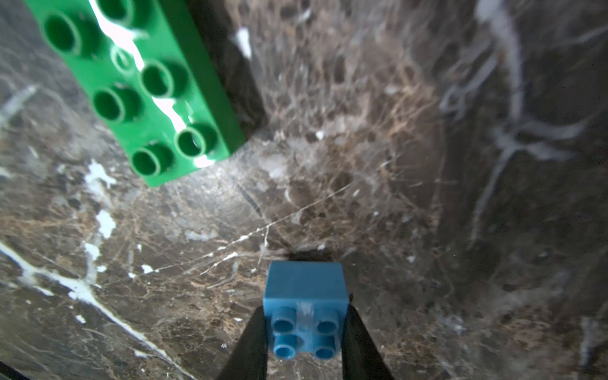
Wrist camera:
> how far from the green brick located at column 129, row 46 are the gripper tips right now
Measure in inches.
~4.2 inches
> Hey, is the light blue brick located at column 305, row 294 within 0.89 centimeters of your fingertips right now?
no
